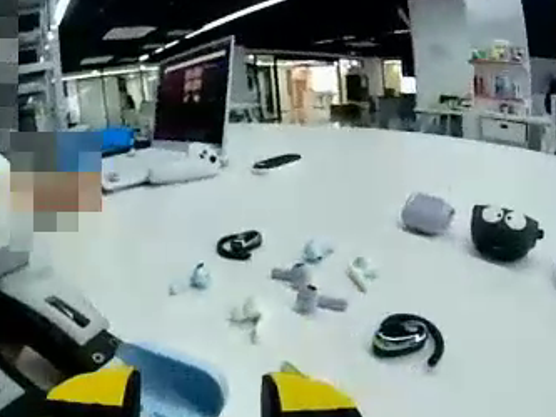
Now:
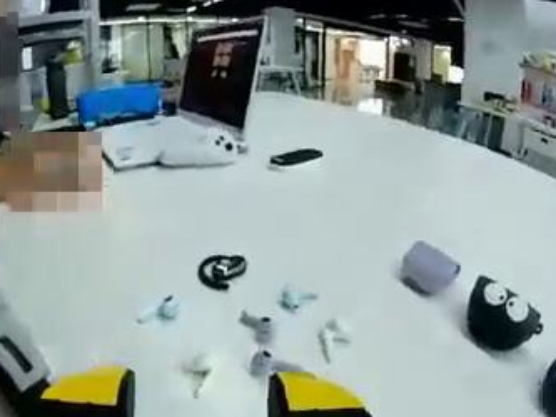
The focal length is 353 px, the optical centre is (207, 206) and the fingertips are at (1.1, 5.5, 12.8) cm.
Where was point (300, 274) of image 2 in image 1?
[314, 234]
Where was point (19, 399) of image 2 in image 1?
[74, 357]
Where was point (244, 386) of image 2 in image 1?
[296, 324]
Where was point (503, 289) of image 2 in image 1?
[498, 209]
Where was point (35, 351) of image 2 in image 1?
[90, 307]
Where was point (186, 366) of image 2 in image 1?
[235, 315]
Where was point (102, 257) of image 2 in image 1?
[116, 254]
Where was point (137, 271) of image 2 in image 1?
[154, 261]
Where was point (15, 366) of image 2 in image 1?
[69, 322]
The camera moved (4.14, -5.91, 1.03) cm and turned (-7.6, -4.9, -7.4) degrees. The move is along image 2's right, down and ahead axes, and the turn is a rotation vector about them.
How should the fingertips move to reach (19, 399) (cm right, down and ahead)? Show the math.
In image 1: (74, 357)
Lens distortion: too large to triangulate
Estimated depth ≈ 14.3 cm
Right of the camera ≈ -9.7 cm
Down from the camera ≈ 9.9 cm
From the fingertips = (right, down, depth) − fingertips = (-9.7, 9.9, 14.3) − (1.1, 5.5, 12.8) = (-10.8, 4.4, 1.5) cm
Between the fingers? no
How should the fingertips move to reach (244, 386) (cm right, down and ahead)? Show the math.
In image 1: (296, 324)
Lens distortion: too large to triangulate
Estimated depth ≈ 19.8 cm
Right of the camera ≈ 2.3 cm
Down from the camera ≈ 11.1 cm
From the fingertips = (right, down, depth) − fingertips = (2.3, 11.1, 19.8) − (1.1, 5.5, 12.8) = (1.2, 5.6, 7.0) cm
Between the fingers? no
